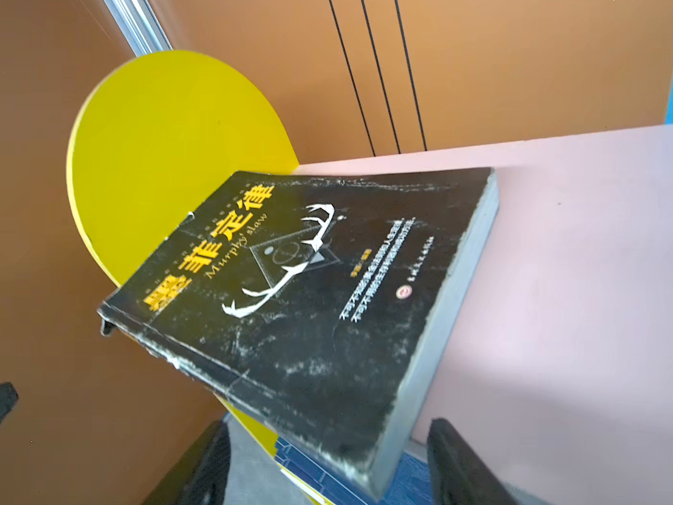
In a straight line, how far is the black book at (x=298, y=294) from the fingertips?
2.3 in
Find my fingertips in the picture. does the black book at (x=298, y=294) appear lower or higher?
higher
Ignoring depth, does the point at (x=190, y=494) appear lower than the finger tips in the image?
yes
